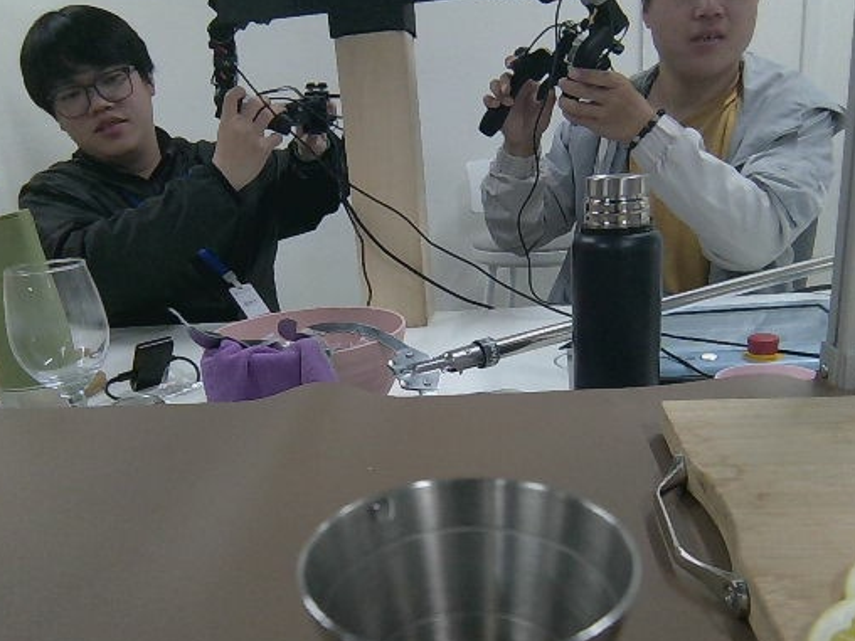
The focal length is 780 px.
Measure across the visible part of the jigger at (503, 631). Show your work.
True span ≈ 3.9 cm
Endpoints: (322, 631), (616, 631)
Span in pixels = 616 − 322 = 294 px
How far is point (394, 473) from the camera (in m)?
0.410
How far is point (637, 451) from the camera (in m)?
0.412
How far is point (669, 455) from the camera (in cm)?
40.5
